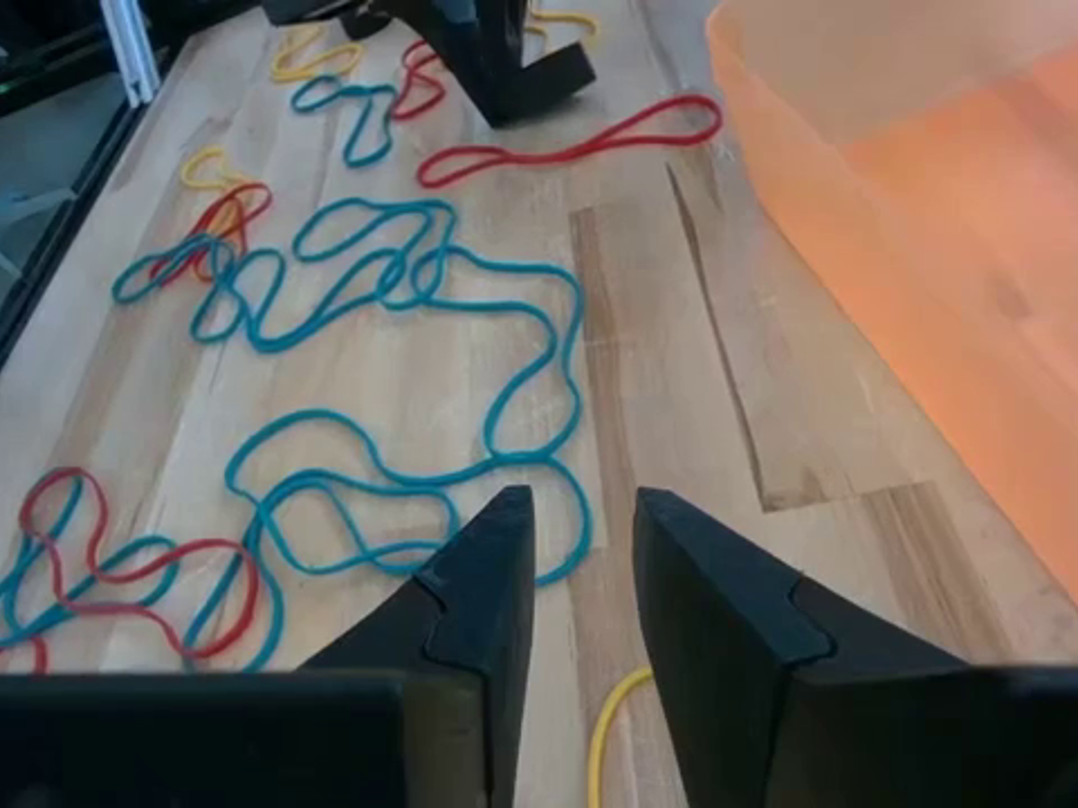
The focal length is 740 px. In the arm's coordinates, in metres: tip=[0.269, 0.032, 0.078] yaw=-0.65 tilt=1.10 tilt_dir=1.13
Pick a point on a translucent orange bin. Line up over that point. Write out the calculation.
Translucent orange bin: pixel (996, 142)
Where the gripper would land: (713, 704)
Gap right in the picture ≈ 0.125 m
Gap up in the picture ≈ 0.173 m
Picture right, in the arm's axes = (cos(yaw), sin(yaw)) = (cos(-0.65), sin(-0.65)) = (0.796, -0.605)
Picture up, in the arm's axes = (-sin(yaw), cos(yaw)) = (0.605, 0.796)
Move = gap right × picture right + gap up × picture up = 0.125 × (0.796, -0.605) + 0.173 × (0.605, 0.796) = (0.204, 0.062) m
Target = tip + move = (0.269, 0.032) + (0.204, 0.062) = (0.473, 0.094) m
Length of the move = √(0.204² + 0.062²) = 0.213 m
Lined up already (within 0.02 m)? 0.213 ≥ 0.02, so no
